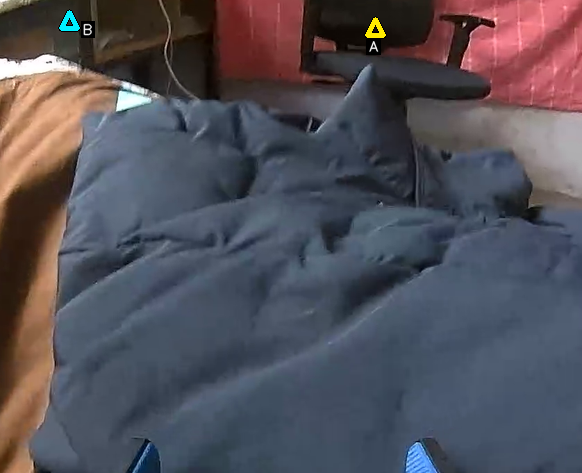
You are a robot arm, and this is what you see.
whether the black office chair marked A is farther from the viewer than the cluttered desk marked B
Yes.
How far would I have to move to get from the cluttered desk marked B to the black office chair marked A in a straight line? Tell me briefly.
I get 109.7 centimetres.
